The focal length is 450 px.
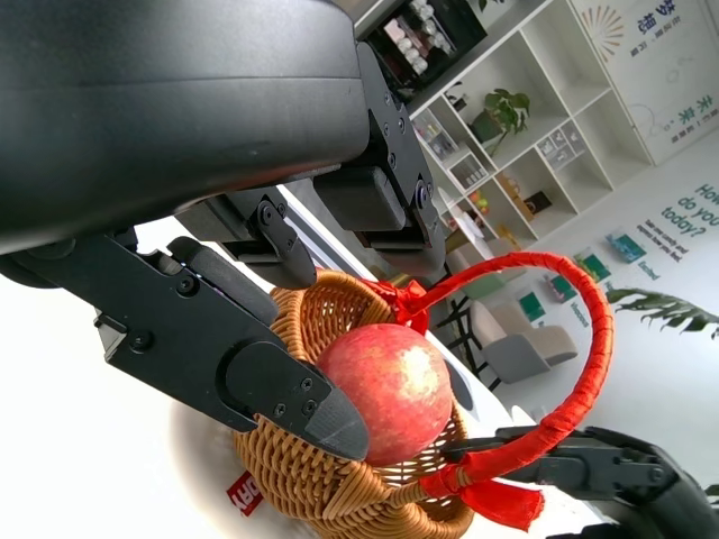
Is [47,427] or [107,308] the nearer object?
[107,308]

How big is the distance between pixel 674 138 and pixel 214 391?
4.433 meters

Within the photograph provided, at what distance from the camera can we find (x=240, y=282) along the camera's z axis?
0.336 ft

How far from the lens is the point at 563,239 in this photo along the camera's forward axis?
384.7cm

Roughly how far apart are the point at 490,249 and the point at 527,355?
1.060m

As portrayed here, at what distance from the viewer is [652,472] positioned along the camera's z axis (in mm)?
227

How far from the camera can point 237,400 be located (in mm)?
96

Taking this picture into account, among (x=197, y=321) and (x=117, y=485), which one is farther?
(x=117, y=485)

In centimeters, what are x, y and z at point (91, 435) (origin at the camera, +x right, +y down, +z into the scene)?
(-13.2, 8.0, 21.3)

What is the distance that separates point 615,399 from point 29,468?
301.9 centimetres

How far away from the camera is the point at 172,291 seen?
0.276ft

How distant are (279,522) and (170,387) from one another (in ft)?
0.727

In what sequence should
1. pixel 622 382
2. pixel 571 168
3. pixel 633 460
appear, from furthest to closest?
pixel 571 168
pixel 622 382
pixel 633 460

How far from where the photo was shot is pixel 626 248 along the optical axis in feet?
10.867

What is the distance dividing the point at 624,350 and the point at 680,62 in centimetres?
224.9

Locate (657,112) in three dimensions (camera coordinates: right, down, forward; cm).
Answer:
(230.5, -123.8, 347.6)

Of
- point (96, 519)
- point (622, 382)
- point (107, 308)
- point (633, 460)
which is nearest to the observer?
point (107, 308)

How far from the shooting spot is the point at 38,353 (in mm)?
217

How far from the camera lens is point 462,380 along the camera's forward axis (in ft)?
2.248

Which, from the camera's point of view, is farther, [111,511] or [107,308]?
[111,511]

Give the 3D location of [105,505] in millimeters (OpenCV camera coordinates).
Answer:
(-117, 107, 199)

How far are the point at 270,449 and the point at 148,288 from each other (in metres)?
0.164

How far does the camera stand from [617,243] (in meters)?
3.411
